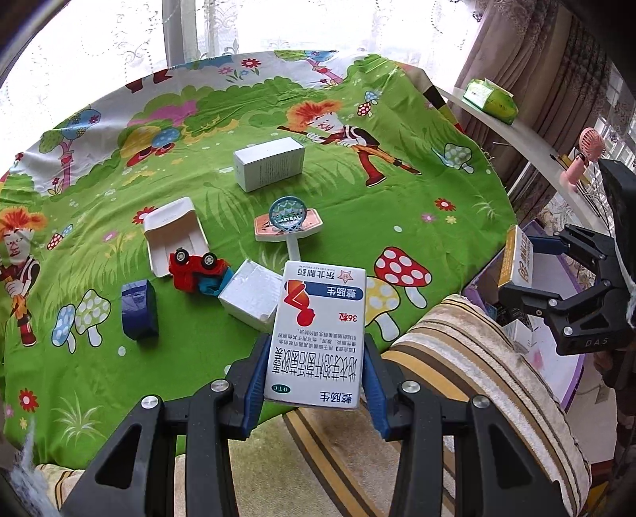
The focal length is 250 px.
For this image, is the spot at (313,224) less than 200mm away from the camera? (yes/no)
no
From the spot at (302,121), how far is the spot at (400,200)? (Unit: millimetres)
246mm
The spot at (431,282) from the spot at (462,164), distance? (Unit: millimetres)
274mm
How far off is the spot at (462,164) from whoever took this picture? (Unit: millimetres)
348mm
